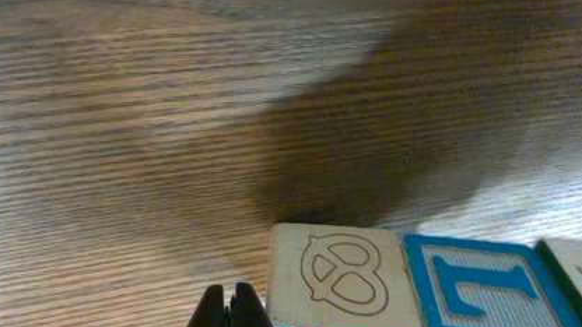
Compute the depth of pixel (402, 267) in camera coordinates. Looks like 10.2 cm.
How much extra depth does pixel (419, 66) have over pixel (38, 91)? That's about 2.5 cm.
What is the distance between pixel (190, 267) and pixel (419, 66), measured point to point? Around 7.2 cm, point to point.
